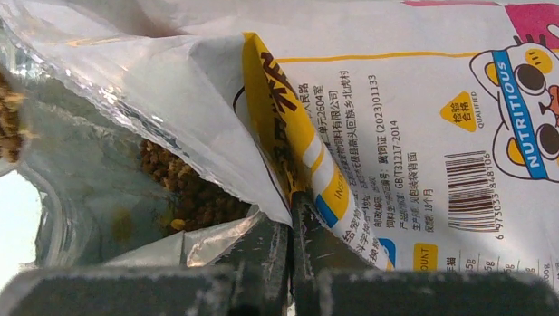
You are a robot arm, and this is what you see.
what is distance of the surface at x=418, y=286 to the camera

Roughly 3.3 centimetres

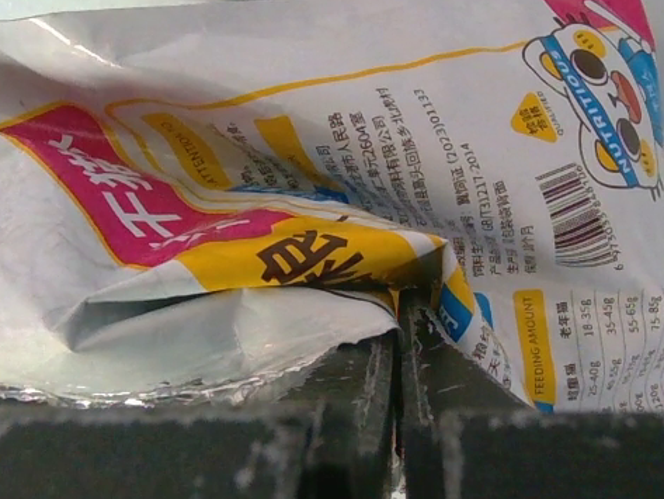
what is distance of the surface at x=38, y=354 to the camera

Roughly 11.7 centimetres

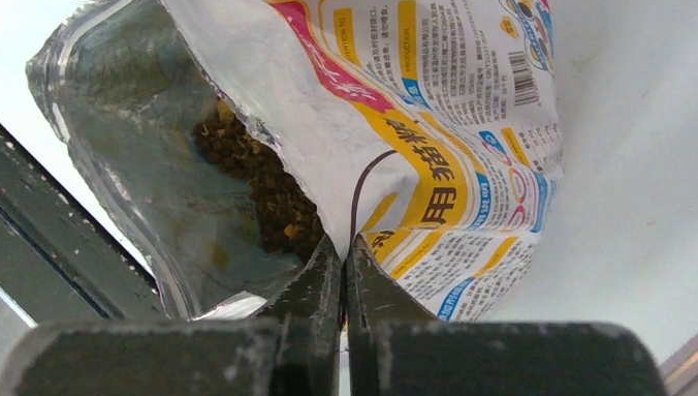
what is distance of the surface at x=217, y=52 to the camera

Roughly 17.0 centimetres

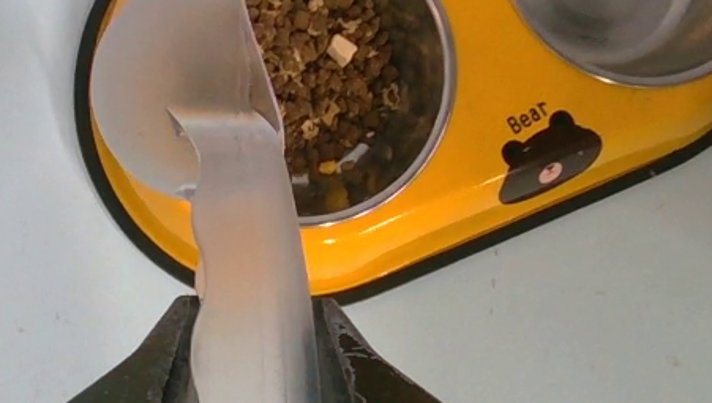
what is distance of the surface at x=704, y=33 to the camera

Roughly 35.3 centimetres

